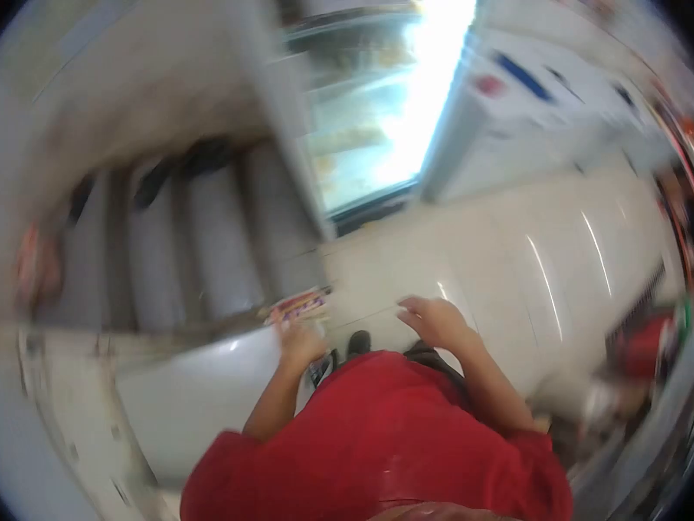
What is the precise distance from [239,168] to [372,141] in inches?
29.93

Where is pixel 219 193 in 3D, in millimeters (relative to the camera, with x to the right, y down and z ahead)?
(-662, -353, 1247)

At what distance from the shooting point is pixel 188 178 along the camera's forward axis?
3.854 ft

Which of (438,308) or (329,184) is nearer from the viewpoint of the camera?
(438,308)

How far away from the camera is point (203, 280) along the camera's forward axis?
110.9 cm

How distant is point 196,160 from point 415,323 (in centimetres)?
134.5

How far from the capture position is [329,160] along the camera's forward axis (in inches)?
37.02

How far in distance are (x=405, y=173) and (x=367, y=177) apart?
0.233 meters

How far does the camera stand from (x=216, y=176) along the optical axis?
1.247 m

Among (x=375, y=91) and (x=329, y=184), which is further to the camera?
(x=329, y=184)

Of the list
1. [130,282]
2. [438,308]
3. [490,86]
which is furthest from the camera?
[130,282]

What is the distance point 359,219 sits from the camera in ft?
4.413

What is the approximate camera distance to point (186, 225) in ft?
3.701

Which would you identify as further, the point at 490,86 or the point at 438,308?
the point at 490,86

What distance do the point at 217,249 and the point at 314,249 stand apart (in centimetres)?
50.9

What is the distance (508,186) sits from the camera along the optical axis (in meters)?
1.329

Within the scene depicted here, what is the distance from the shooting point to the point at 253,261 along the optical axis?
1.237 m

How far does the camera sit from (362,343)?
52.25 inches

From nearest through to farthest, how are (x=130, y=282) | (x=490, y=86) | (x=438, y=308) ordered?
(x=438, y=308) < (x=490, y=86) < (x=130, y=282)

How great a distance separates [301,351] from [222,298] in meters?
0.753

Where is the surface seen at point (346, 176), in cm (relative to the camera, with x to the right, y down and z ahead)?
(0.1, -35.7, 110.3)

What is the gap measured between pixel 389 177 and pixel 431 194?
0.285 metres

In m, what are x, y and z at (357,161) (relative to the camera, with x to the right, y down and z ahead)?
(0.046, -0.404, 1.032)
